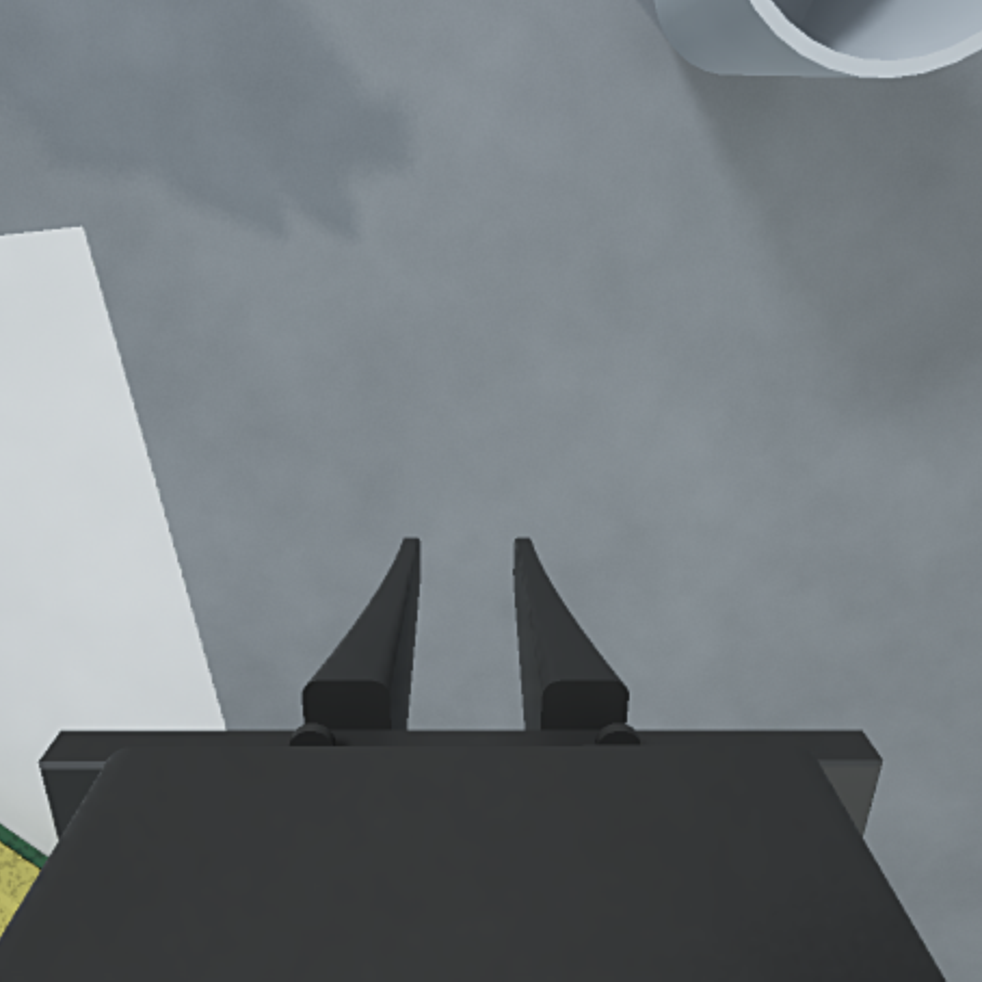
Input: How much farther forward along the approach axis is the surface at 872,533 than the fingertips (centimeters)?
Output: 13.1
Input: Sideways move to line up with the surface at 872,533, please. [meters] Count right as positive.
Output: 0.155
